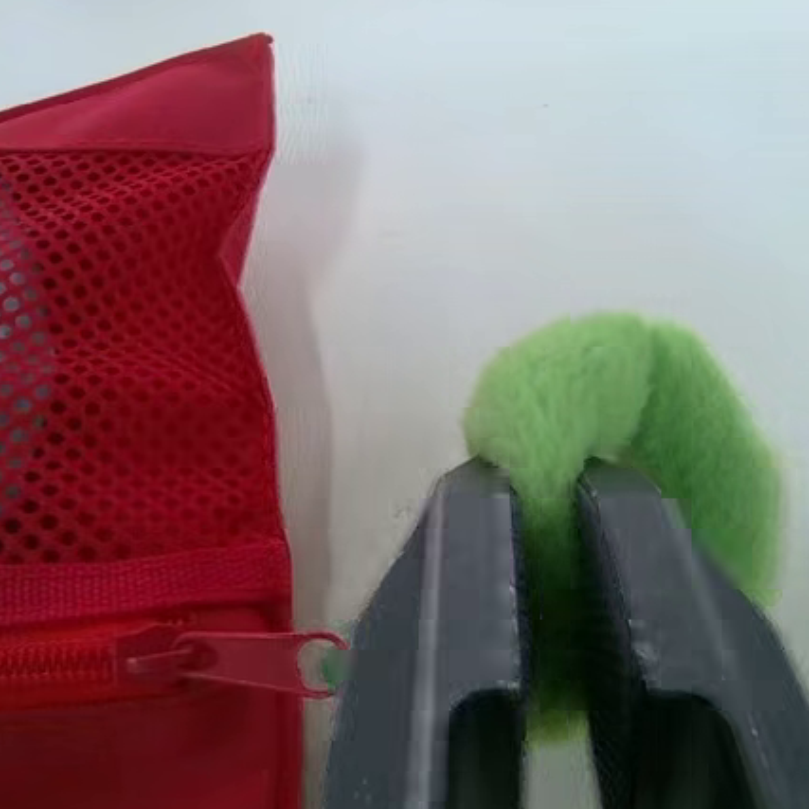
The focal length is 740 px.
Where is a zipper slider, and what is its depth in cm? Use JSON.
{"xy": [160, 654], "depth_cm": 10.0}
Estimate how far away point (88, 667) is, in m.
0.099
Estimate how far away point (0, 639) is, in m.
0.102
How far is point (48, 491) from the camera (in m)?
0.116
